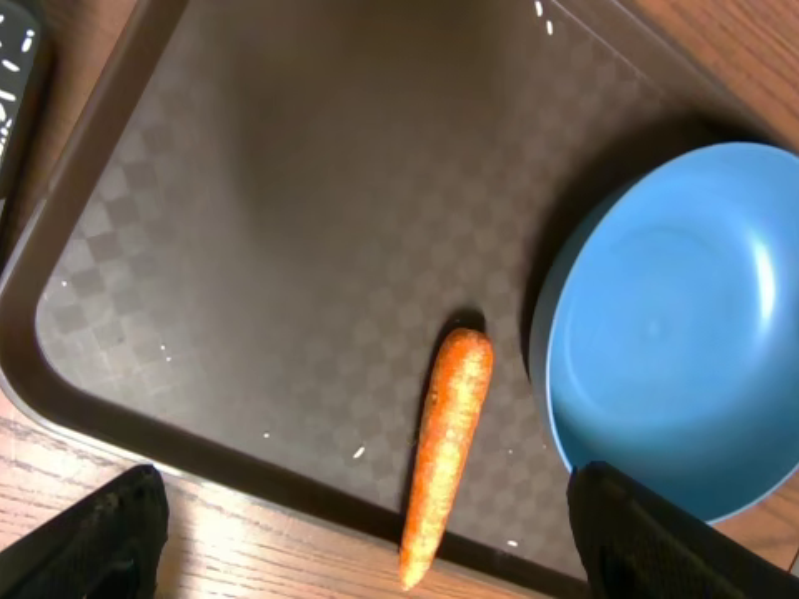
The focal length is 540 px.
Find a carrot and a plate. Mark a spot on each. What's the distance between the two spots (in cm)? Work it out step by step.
Carrot: at (441, 453), depth ≈ 27.0 cm
Plate: at (699, 325), depth ≈ 32.9 cm
Gap in the image plane ≈ 17.7 cm
Depth gap = 32.9 − 27.0 = 5.9 cm
Total distance = √(gap in the image plane² + depth gap²) = √(17.7² + 5.9²) = 18.7 cm
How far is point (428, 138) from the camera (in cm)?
26.4
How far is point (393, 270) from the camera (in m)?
0.271
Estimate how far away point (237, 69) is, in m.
0.237
